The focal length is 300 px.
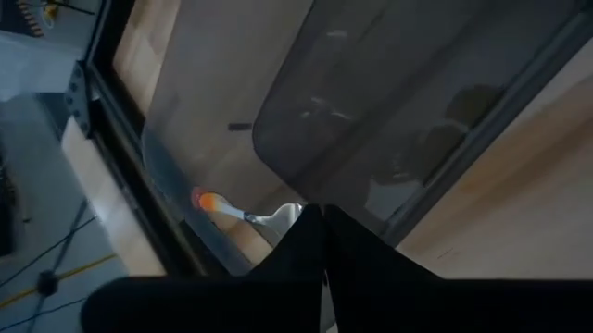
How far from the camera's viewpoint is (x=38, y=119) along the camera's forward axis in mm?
2781

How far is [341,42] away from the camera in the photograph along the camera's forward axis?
0.181m

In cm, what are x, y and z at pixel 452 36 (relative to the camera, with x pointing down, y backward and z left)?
(-6.8, -15.1, -7.8)

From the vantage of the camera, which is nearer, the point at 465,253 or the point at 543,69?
the point at 543,69

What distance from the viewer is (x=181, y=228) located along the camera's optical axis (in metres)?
0.293

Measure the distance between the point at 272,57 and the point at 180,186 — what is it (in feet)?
0.505

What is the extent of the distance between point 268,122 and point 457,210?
136mm

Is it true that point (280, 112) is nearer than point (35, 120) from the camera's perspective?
Yes

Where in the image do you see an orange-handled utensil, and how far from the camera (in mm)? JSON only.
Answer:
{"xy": [227, 205], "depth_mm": 250}

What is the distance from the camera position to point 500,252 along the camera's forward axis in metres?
0.156

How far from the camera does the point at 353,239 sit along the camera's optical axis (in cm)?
7.7

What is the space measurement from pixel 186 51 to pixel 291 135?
12.4 cm

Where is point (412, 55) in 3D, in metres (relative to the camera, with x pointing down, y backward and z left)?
(-0.062, -0.162, -0.062)

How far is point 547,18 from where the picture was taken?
13.1 centimetres

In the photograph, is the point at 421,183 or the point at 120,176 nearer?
the point at 421,183

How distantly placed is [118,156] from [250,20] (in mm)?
213

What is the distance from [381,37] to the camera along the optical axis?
0.555 feet

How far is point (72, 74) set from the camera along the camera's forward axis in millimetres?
325
